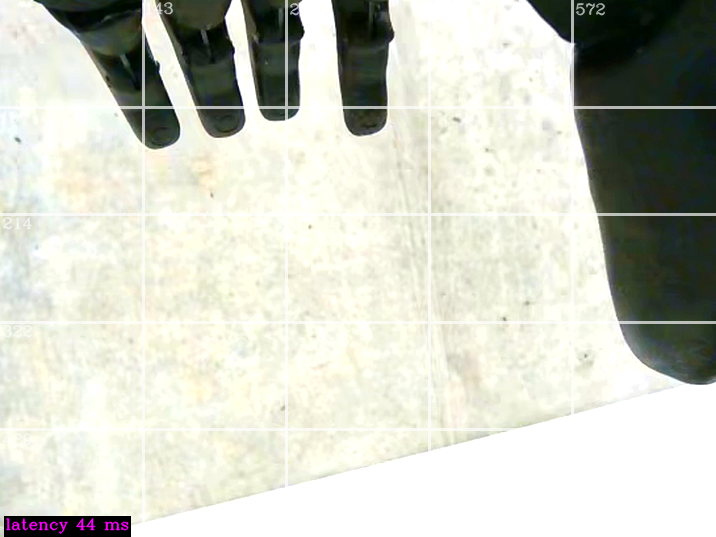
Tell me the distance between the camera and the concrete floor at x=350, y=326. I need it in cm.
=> 65.6
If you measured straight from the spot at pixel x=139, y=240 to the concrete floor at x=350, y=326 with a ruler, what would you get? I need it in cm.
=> 27.2
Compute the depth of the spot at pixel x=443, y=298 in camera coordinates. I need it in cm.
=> 67.5
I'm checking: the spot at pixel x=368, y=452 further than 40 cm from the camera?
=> yes
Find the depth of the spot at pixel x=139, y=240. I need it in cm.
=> 61.6
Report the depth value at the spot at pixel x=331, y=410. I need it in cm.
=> 65.5
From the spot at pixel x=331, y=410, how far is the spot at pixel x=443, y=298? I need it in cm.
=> 20.4
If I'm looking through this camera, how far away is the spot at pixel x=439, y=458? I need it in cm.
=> 64.1
